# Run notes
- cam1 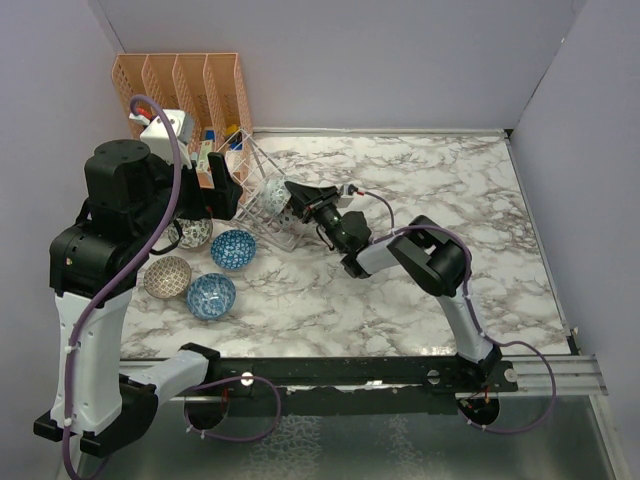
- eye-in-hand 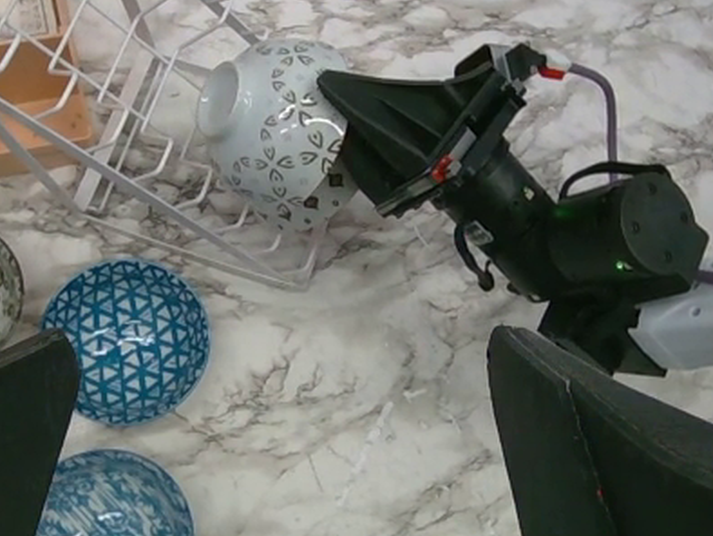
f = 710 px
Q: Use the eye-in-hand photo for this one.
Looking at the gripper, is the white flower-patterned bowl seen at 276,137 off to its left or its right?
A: Left
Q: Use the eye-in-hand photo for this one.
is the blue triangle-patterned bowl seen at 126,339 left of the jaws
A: Yes
